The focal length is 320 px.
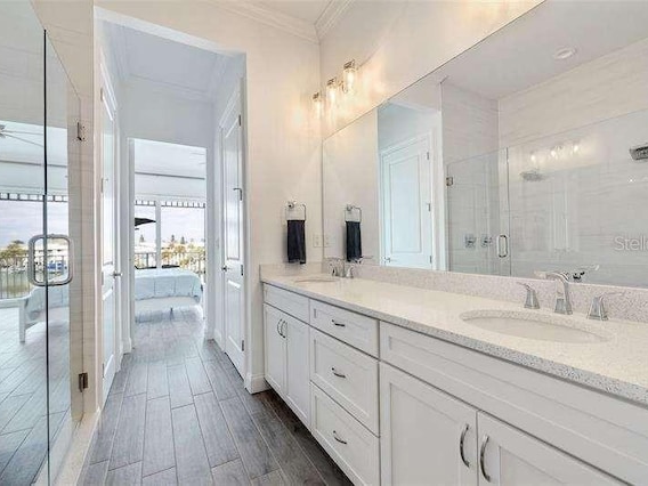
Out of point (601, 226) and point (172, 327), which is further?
point (172, 327)

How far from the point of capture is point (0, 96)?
1.45m

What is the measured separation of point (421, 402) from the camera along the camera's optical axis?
1.05 metres

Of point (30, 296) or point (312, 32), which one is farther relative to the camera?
point (312, 32)

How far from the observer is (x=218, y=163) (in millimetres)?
3598

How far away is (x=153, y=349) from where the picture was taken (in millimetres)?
3517

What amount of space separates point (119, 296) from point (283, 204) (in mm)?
1800

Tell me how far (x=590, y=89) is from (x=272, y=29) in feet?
7.70

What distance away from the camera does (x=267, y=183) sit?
255cm

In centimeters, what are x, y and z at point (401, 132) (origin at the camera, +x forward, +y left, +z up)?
(204, -50, 71)

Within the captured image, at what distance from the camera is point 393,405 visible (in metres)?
1.18

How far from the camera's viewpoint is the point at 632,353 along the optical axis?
72 centimetres

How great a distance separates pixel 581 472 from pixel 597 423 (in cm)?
12

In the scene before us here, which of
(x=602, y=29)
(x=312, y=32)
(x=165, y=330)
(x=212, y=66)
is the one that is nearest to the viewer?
(x=602, y=29)

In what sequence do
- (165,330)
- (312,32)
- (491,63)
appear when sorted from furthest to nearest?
1. (165,330)
2. (312,32)
3. (491,63)

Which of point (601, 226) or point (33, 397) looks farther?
point (33, 397)

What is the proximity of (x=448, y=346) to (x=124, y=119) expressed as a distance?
153 inches

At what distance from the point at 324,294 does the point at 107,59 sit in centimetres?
263

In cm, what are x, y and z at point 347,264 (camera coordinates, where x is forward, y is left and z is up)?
(253, -19, -17)

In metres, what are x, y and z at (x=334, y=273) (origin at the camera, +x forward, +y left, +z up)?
(2.55, -0.09, -0.24)

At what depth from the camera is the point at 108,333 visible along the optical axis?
2.59 metres

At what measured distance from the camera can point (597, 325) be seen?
952 mm

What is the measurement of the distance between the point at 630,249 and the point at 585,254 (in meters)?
0.13
